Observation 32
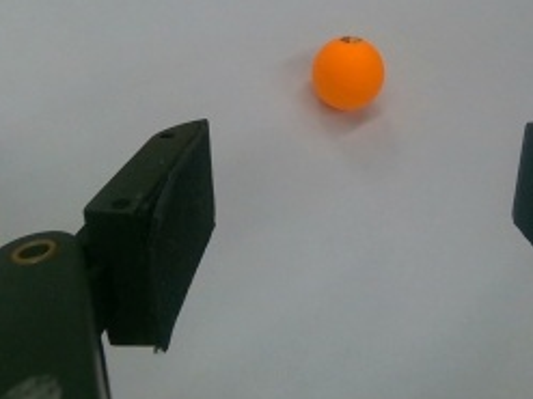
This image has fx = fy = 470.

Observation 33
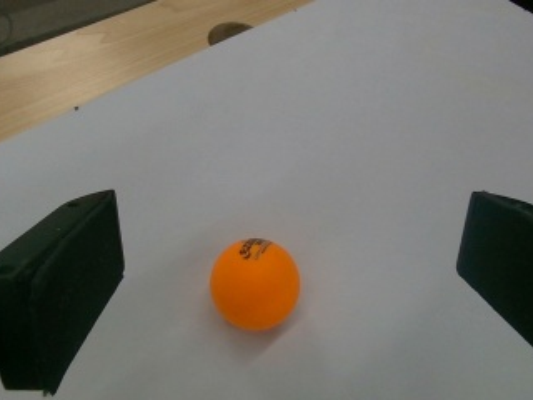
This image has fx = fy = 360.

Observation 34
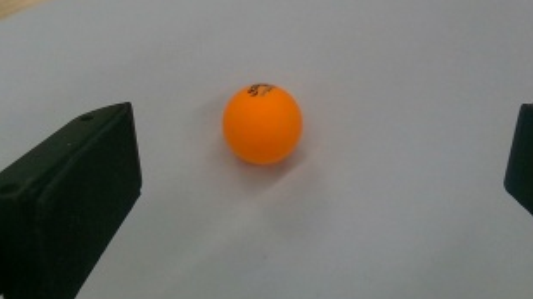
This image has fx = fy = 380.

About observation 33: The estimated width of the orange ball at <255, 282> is 4 cm.
